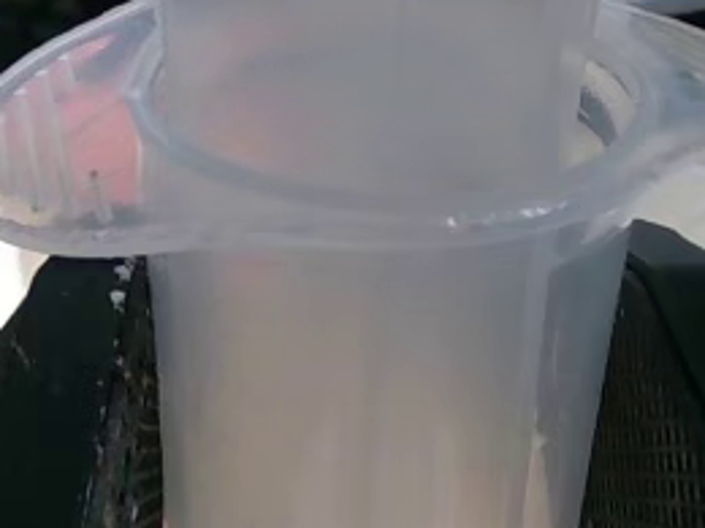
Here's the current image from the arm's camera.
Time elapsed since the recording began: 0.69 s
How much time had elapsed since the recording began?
0.69 s had elapsed since the recording began.
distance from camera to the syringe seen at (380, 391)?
7.6 centimeters
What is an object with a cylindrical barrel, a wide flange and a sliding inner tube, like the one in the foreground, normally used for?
Drawing up and dispensing fluids
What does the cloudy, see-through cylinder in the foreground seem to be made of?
It seems to be made of translucent plastic.
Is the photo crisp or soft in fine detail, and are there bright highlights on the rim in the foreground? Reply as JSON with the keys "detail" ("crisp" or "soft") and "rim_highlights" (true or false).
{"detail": "soft", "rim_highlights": true}
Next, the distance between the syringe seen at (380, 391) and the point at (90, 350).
2.0 centimeters
